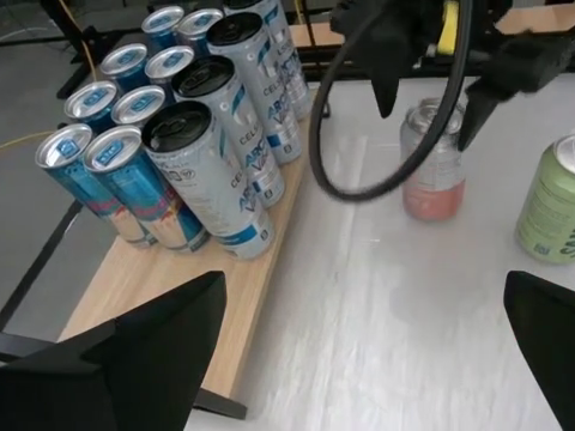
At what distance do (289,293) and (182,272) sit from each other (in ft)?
0.36

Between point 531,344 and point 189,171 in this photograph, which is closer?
point 531,344

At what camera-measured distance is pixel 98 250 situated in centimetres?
172.5

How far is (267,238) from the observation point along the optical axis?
38.2 centimetres

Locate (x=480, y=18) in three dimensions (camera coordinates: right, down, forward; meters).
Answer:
(0.133, -0.135, 0.253)

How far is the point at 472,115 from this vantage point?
0.931ft

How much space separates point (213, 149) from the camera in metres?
0.29

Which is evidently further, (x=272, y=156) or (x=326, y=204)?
(x=326, y=204)

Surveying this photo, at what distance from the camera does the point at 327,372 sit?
0.35 meters

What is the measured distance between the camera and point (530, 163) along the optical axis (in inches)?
16.46

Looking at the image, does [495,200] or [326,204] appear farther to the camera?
[326,204]

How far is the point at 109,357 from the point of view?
0.06 m

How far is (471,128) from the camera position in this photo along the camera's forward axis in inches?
11.58

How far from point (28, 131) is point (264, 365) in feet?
8.81

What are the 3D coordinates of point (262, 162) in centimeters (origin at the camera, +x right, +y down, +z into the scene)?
(-2.2, -5.1, 37.4)

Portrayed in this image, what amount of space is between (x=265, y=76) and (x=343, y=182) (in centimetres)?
16.9

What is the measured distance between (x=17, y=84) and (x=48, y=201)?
142.3cm
